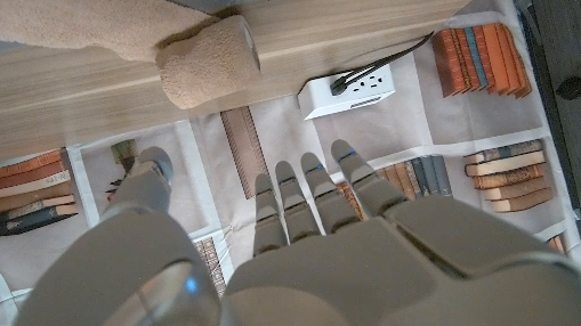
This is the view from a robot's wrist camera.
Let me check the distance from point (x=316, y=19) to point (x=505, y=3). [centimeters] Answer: 45.9cm.
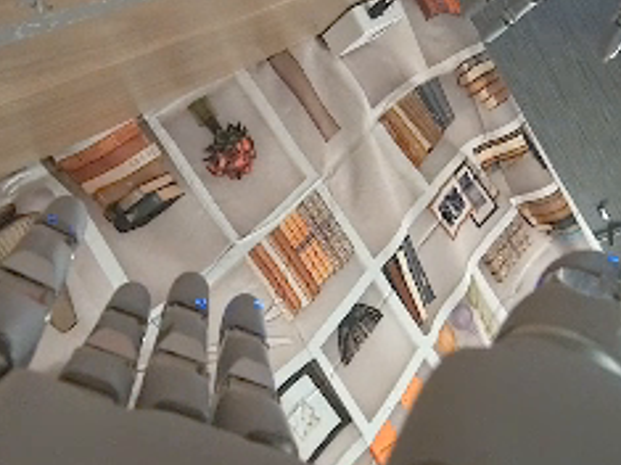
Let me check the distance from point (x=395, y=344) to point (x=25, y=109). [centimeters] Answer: 61.0cm.
